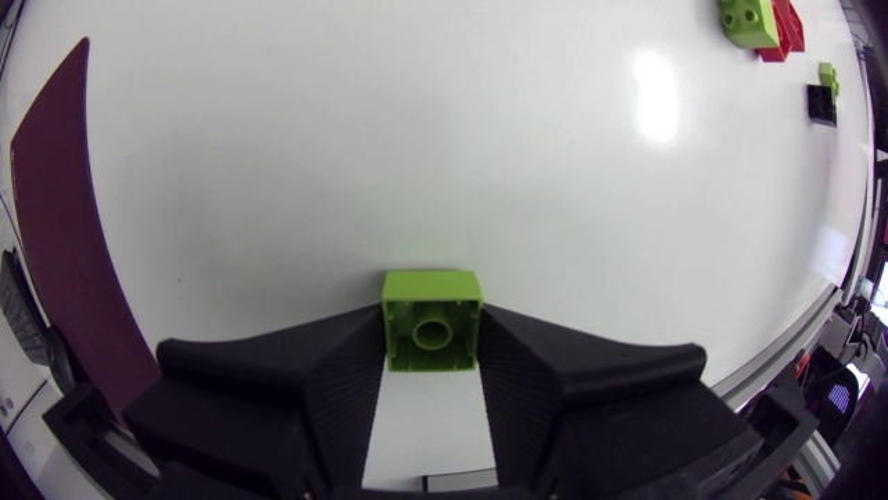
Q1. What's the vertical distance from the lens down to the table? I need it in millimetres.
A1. 107 mm

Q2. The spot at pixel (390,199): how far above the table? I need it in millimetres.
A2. 0 mm

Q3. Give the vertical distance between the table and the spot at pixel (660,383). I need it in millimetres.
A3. 82 mm

